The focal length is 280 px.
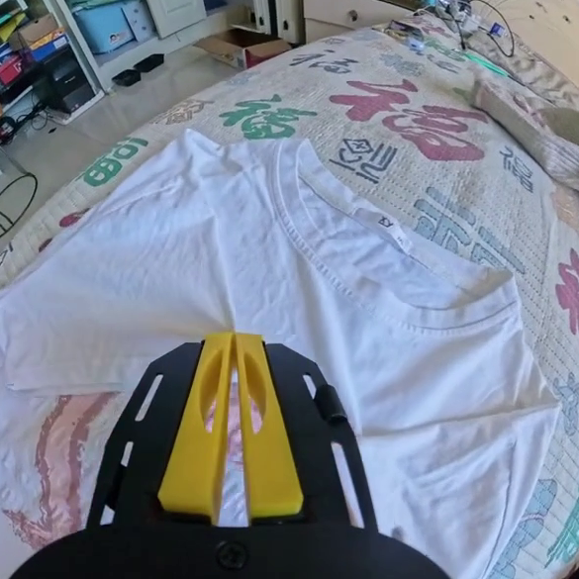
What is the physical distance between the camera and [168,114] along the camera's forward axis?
324mm

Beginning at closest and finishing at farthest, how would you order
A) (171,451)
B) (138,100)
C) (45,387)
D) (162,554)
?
(162,554)
(171,451)
(45,387)
(138,100)

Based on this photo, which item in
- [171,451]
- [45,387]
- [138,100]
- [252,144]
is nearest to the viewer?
[171,451]

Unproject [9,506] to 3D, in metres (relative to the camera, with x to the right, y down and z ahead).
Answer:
(-0.238, 0.180, 0.105)

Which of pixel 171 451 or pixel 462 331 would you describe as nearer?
pixel 171 451

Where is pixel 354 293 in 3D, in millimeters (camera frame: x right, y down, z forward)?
(47, 2, 201)

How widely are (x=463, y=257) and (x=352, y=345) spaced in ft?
0.444

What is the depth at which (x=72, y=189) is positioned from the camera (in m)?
0.251

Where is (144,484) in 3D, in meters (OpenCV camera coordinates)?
(-0.033, 0.045, 0.048)

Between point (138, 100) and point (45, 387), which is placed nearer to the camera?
point (45, 387)

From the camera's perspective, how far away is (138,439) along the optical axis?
5.9 centimetres

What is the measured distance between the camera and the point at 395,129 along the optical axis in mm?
299

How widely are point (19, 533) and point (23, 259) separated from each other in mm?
280

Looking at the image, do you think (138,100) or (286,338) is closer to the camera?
(286,338)

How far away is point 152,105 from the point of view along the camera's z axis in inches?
43.51

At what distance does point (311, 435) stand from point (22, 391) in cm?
25.6

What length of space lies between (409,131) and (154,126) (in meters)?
0.310

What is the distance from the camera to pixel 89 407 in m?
0.159

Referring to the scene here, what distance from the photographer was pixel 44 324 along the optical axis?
18.4cm

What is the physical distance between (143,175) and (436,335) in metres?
0.306

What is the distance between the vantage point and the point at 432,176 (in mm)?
262

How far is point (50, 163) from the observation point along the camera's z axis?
95.0 cm

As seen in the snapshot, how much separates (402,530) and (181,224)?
0.950 ft
